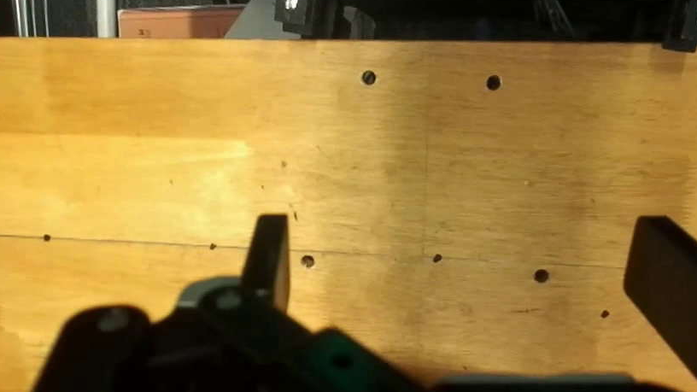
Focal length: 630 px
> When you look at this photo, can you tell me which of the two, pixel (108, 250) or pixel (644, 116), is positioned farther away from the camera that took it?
pixel (108, 250)
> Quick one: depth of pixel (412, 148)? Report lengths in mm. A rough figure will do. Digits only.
428
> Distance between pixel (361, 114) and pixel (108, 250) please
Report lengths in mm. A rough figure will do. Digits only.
216
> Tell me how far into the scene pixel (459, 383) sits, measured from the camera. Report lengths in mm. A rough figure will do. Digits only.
95
